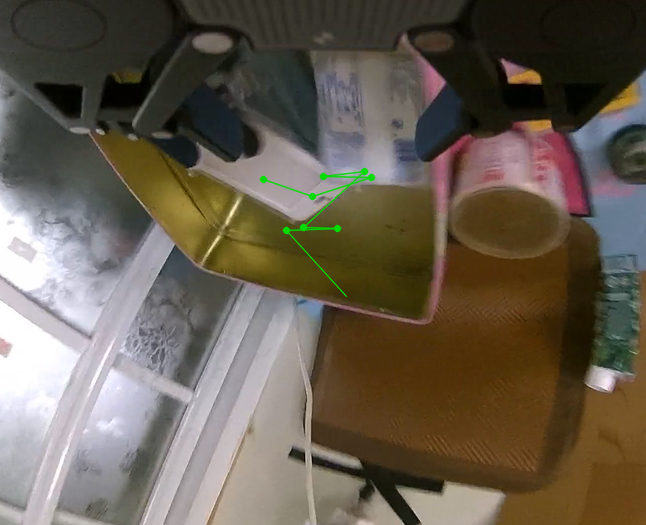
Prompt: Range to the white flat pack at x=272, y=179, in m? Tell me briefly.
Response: Roughly 0.27 m.

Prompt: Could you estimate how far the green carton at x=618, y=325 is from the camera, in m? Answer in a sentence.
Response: The green carton at x=618, y=325 sits about 0.26 m away.

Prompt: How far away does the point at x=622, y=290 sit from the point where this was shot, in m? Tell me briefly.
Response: Approximately 0.27 m.

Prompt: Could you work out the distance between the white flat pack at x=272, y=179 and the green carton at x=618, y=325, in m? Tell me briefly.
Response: About 0.33 m apart.

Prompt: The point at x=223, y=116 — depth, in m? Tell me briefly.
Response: About 0.13 m.

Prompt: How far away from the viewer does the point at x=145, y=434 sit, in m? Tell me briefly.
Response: Roughly 0.47 m from the viewpoint.

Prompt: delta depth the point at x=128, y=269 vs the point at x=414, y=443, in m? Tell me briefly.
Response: Around 0.06 m, I think.

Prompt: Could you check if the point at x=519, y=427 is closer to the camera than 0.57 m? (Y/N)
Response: Y

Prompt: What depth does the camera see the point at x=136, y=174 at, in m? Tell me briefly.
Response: Looks like 0.34 m.

